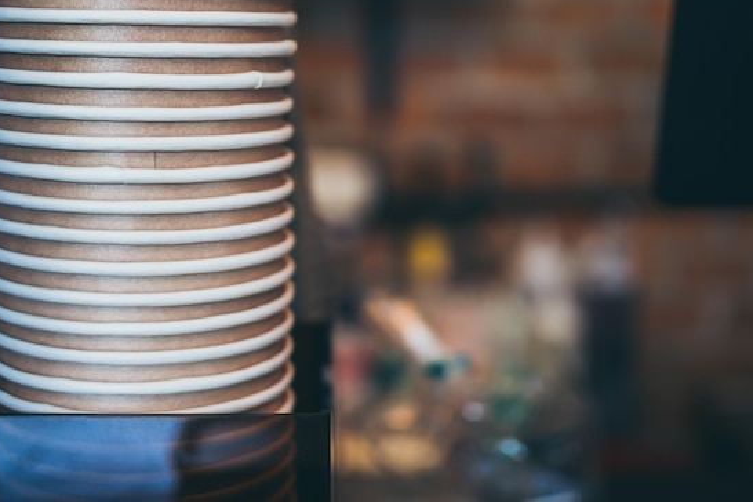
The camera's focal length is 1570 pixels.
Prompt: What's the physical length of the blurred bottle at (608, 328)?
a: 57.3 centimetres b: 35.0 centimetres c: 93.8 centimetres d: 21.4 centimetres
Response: d: 21.4 centimetres

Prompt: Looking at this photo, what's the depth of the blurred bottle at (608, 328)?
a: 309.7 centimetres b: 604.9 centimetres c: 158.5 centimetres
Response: c: 158.5 centimetres

